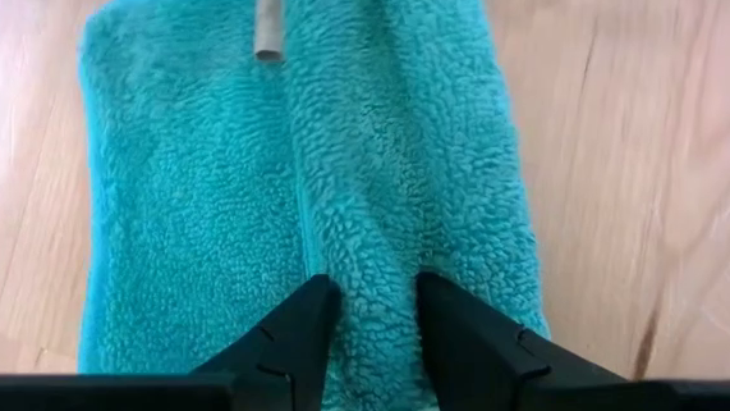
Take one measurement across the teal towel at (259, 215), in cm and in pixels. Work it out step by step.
Real size ~ 11.6 cm
Edges: (92, 215), (528, 215)
Size in pixels = 528 - 92 = 436 px
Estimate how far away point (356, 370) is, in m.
0.098
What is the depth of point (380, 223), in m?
0.101
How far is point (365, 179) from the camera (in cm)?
10.5
